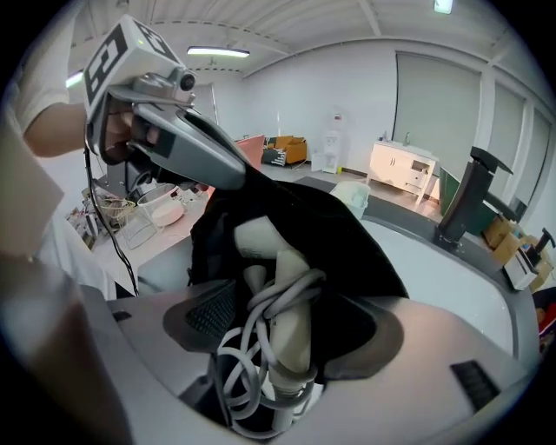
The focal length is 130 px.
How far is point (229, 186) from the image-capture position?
0.341ft

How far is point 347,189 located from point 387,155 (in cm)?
218.2

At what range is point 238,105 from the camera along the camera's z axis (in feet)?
10.99

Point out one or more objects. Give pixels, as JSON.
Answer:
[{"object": "cord-wrapped hair dryer", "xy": [286, 279]}]

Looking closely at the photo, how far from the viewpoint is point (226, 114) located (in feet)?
10.87

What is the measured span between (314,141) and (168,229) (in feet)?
10.95

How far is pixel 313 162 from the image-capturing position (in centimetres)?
255.4

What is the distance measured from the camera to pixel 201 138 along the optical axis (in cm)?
8.0

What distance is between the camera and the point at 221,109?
3.17 m

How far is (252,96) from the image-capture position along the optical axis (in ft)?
10.45

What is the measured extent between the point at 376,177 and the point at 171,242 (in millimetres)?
3186

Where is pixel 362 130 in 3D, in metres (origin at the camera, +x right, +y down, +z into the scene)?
(1.561, -1.636, 1.987)

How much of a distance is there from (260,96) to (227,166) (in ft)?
15.01

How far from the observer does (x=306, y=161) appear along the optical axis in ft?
10.41

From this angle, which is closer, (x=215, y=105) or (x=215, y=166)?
(x=215, y=166)

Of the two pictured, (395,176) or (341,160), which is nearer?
(395,176)

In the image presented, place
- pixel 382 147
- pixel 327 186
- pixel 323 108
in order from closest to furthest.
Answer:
pixel 327 186 < pixel 382 147 < pixel 323 108

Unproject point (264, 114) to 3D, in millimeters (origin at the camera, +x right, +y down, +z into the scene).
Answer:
(-445, -3013, 3272)
